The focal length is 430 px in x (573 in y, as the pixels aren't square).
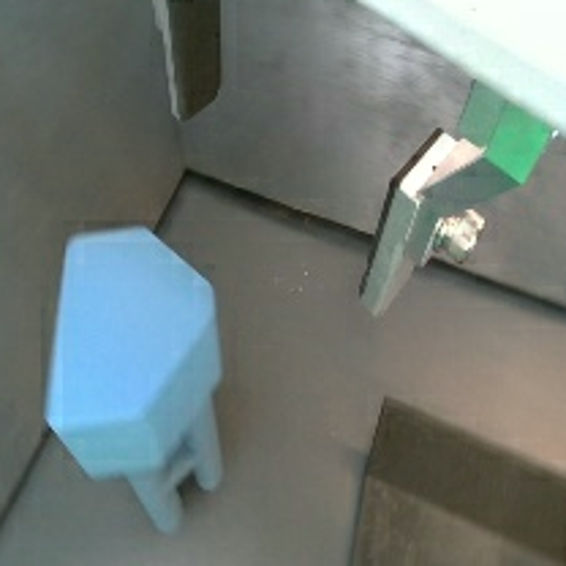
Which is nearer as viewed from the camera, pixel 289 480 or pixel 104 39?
pixel 289 480

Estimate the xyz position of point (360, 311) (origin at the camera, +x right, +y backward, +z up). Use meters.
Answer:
(0.061, -0.343, -0.017)

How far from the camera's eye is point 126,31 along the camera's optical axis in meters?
0.359

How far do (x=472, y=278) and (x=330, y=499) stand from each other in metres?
0.185

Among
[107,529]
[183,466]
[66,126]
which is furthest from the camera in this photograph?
[66,126]

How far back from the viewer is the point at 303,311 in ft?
1.117

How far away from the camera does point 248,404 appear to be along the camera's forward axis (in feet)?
0.998

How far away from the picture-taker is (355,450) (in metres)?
0.294

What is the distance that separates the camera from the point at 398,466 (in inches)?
10.85

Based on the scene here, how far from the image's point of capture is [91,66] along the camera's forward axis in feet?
1.085

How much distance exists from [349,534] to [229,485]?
78 mm

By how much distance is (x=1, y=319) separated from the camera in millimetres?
264

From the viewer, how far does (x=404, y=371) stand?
32.2 cm

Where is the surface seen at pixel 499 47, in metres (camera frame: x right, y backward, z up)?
(0.033, -0.066, 0.027)

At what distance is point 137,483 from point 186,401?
63 millimetres

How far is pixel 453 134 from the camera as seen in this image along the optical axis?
0.346 m

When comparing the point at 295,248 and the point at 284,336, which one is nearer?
the point at 284,336

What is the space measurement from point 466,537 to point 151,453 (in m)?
0.204

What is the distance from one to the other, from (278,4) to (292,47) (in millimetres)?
31

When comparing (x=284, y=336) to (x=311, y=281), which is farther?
(x=311, y=281)

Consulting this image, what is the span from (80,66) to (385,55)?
24.6cm

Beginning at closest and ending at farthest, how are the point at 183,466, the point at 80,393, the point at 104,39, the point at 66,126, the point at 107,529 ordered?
the point at 80,393, the point at 183,466, the point at 107,529, the point at 66,126, the point at 104,39

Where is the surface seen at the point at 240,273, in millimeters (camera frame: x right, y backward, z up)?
(-35, -354, 6)
